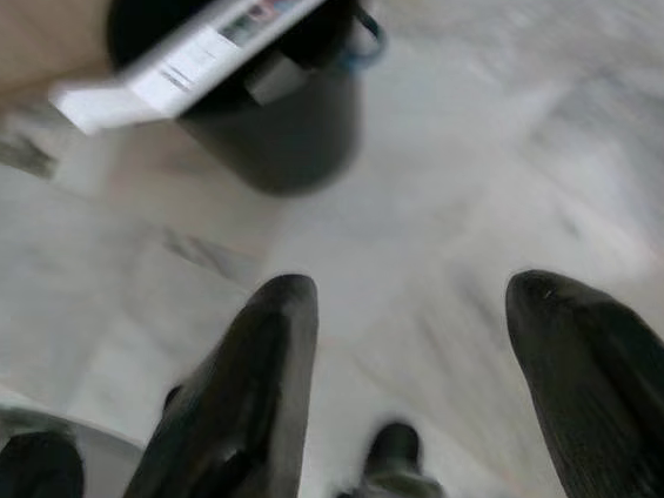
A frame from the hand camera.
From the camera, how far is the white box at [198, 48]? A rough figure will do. The camera is 492 millimeters from the white box at [198, 48].
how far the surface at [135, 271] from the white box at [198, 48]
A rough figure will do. It's about 437 millimeters.
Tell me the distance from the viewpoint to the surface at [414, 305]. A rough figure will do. Its depth is about 694 millimeters.
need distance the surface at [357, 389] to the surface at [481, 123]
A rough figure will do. The distance is about 472 millimeters.
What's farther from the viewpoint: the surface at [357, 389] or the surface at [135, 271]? Probably the surface at [135, 271].
